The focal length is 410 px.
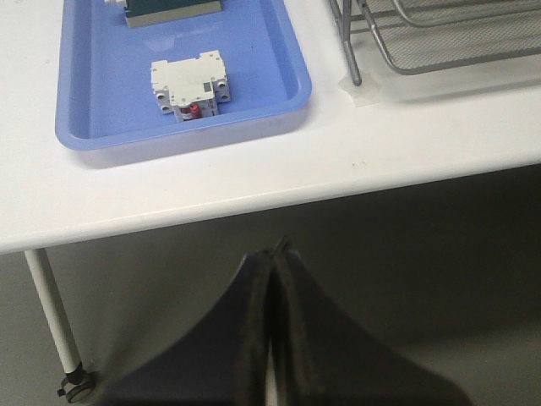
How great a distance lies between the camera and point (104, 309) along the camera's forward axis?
113.3 cm

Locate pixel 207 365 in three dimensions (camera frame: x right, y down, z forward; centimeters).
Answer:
(-1.0, 2.8, 6.4)

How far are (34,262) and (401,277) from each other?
848 millimetres

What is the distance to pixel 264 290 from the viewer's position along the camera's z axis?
9.7 centimetres

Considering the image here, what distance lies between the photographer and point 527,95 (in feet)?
1.44

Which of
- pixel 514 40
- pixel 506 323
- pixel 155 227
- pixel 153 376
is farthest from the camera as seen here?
pixel 506 323

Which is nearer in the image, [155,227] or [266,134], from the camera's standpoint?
[155,227]

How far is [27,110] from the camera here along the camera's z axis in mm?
465

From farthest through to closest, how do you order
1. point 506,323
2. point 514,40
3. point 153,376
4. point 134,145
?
point 506,323, point 514,40, point 134,145, point 153,376

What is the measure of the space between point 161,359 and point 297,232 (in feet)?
3.64

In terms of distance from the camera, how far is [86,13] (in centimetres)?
52.6

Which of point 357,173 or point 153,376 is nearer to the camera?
point 153,376

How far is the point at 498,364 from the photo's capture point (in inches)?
38.61

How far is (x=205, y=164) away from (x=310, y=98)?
0.451ft

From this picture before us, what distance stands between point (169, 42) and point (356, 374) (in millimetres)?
504

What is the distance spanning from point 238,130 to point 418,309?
0.83m

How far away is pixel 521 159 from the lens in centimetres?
40.1

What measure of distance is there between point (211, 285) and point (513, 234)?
0.83 m

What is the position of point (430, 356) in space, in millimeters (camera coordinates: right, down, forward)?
(383, 414, 1004)

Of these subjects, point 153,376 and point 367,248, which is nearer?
point 153,376

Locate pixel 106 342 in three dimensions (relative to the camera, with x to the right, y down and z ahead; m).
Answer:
(-0.428, 0.413, 1.088)

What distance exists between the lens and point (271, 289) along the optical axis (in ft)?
0.35

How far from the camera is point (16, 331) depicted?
44.48 inches
